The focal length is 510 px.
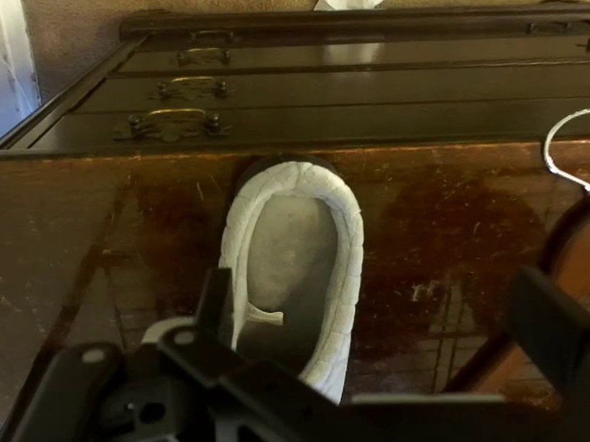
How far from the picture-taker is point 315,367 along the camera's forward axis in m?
0.324

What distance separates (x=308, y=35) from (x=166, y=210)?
648 mm

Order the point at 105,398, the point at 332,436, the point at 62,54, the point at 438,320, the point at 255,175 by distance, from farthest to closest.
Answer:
1. the point at 62,54
2. the point at 438,320
3. the point at 255,175
4. the point at 105,398
5. the point at 332,436

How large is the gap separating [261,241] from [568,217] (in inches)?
8.73

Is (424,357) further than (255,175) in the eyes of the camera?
Yes

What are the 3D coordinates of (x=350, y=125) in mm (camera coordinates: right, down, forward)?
(43, -76, 403)

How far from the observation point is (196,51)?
715 millimetres

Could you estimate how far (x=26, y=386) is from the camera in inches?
14.61

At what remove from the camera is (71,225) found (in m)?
0.348

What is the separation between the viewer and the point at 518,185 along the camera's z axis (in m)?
0.358

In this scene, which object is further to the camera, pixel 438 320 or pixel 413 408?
pixel 438 320

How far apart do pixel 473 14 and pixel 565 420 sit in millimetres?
1012

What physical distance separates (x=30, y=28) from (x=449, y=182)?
0.996 meters

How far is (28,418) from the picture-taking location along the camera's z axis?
8.8cm

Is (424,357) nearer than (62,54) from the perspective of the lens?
Yes

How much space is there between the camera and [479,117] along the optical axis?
1.346 feet

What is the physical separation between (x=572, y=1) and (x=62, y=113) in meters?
1.009

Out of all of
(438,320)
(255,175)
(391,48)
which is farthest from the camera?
(391,48)

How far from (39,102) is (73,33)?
171 mm

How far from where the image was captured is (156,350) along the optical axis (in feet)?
0.384

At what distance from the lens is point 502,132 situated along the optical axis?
361 millimetres

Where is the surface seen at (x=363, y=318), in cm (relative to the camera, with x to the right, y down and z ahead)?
(5.5, 7.9, 41.0)

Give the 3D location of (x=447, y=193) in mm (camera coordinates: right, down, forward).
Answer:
(105, -19, 357)
